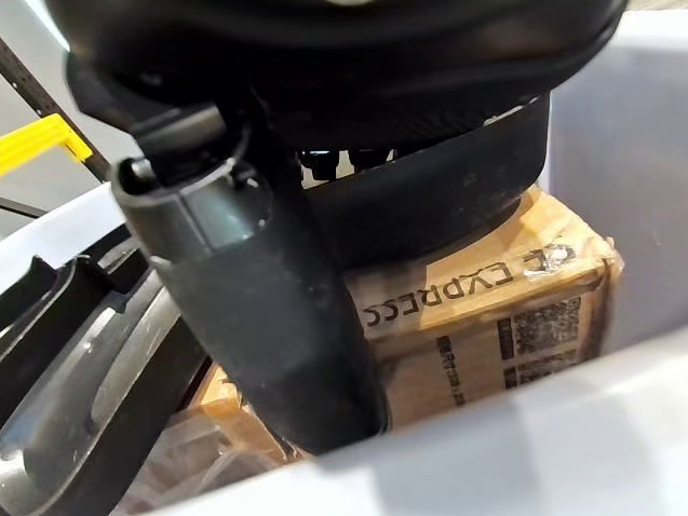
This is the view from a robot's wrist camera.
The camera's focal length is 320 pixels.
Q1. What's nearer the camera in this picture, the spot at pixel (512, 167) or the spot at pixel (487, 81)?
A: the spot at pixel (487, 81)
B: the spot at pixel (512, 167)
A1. A

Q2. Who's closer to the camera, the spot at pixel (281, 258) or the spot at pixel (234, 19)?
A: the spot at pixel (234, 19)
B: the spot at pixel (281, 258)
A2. A

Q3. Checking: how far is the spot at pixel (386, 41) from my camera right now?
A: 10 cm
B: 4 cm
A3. B

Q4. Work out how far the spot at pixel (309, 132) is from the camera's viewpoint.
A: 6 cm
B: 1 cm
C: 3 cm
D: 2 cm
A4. A

